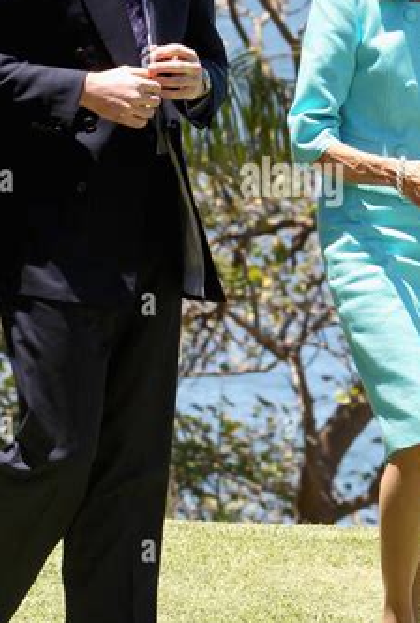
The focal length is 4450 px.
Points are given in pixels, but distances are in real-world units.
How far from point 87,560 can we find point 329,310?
2061cm

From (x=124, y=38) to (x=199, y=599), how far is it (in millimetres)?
3554

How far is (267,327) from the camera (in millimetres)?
30584

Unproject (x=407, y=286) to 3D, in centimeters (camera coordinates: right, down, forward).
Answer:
(44, -6, 992)

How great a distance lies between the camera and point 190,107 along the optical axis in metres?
9.32

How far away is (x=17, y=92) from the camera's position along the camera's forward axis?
8.74 m

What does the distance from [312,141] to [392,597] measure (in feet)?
3.43

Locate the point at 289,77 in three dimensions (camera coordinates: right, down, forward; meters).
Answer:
(0.50, -1.45, 27.64)

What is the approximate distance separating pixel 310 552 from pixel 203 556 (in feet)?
1.16

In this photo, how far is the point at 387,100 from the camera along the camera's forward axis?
9.99m

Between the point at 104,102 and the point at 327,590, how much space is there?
4239mm

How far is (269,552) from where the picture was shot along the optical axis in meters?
13.6

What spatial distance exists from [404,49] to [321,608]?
2.63m

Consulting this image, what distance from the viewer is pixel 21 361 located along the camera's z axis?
9067mm

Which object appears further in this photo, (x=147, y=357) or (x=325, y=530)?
(x=325, y=530)

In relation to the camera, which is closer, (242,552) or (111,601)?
(111,601)

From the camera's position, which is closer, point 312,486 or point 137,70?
point 137,70

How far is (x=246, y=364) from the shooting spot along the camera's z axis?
31.3 metres

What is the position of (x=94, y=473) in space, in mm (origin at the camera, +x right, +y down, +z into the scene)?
(-242, 340, 9335)

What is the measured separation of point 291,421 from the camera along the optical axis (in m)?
31.8

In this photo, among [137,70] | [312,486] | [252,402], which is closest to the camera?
[137,70]

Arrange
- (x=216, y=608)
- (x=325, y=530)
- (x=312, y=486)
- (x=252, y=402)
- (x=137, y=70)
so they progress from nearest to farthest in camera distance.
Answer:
(x=137, y=70) → (x=216, y=608) → (x=325, y=530) → (x=312, y=486) → (x=252, y=402)

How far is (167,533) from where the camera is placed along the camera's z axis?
1421 centimetres
